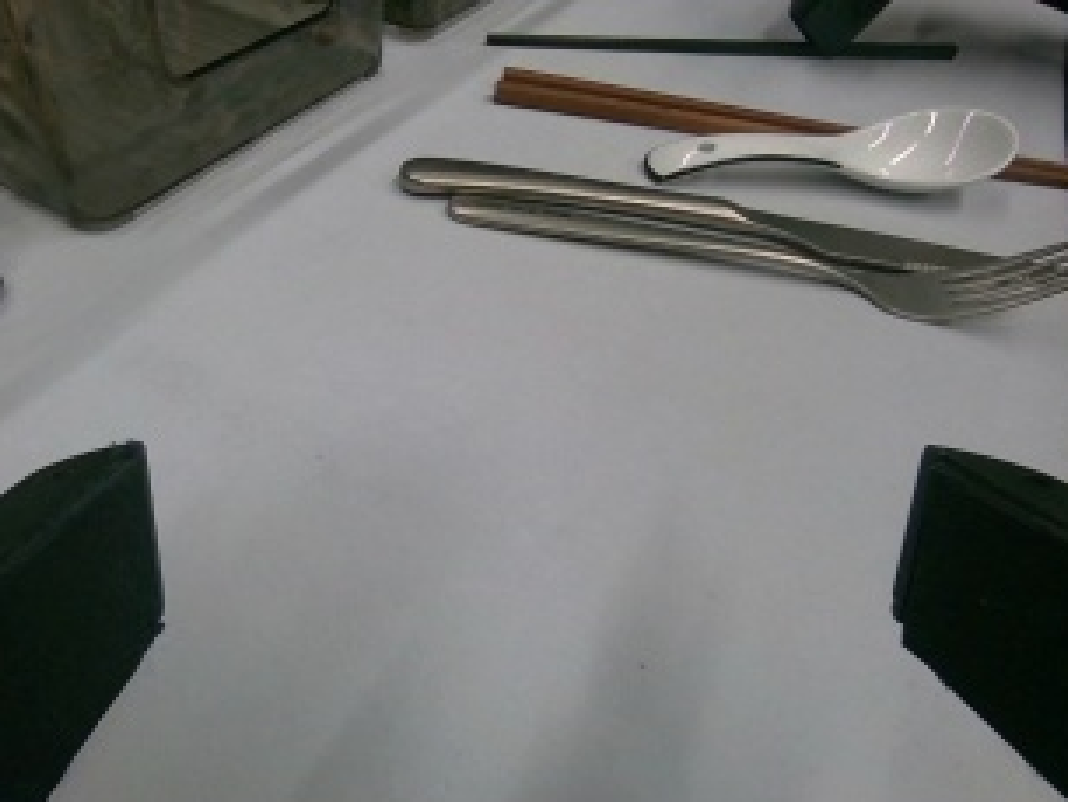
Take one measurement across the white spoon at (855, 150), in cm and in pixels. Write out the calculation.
Physical span ~ 12.8 cm
Endpoints: (656, 150), (1017, 150)
Span in pixels = 1017 - 656 = 361 px
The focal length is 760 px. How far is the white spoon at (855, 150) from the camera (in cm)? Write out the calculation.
Distance = focal length * physical span / span in pixels = 760 * 12.8 / 361 = 26.9 cm
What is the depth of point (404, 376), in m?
0.19
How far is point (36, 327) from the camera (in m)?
0.19
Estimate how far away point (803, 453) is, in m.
0.19
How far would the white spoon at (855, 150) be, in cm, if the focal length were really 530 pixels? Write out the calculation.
Distance = focal length * physical span / span in pixels = 530 * 12.8 / 361 = 18.8 cm
